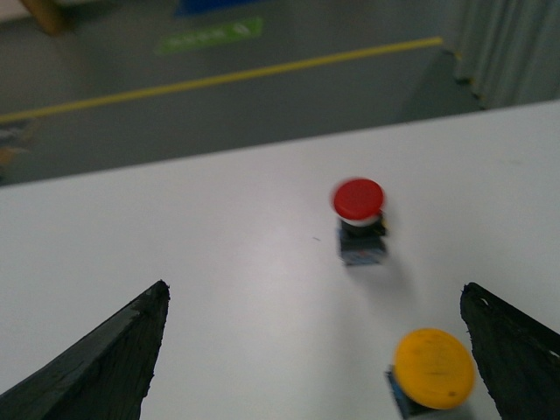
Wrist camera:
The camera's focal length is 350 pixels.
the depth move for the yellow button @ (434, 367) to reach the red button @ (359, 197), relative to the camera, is farther
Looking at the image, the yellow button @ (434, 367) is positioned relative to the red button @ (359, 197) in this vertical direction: down.
